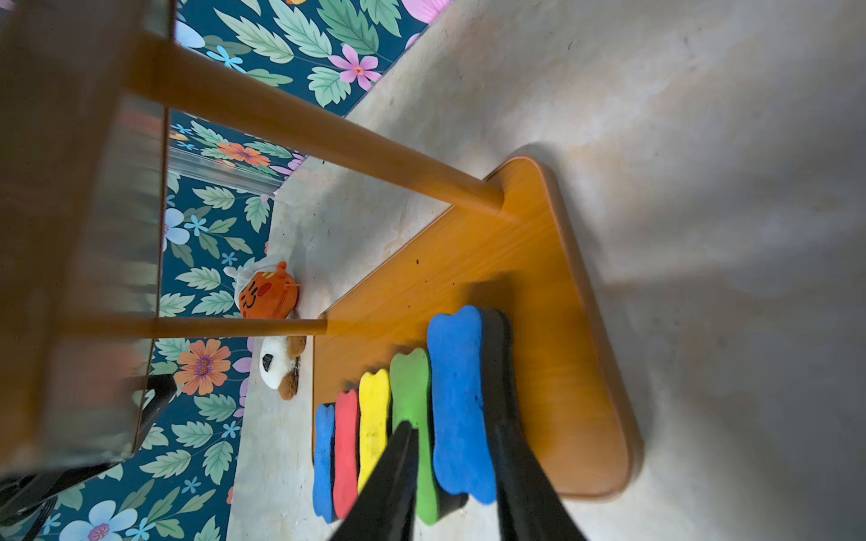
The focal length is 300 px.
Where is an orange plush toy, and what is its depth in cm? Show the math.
Position in the image: (267, 293)
Edge pixels: (234, 298), (295, 282)
Size in pixels = sqrt((295 - 234)^2 + (298 - 282)^2) = 63 px
Real size: about 9.0 cm
Distance = focal length * real size / size in pixels = 300 * 9.0 / 63 = 42.9 cm
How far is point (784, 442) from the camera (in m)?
0.081
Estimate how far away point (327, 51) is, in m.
0.340
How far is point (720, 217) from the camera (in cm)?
9.7
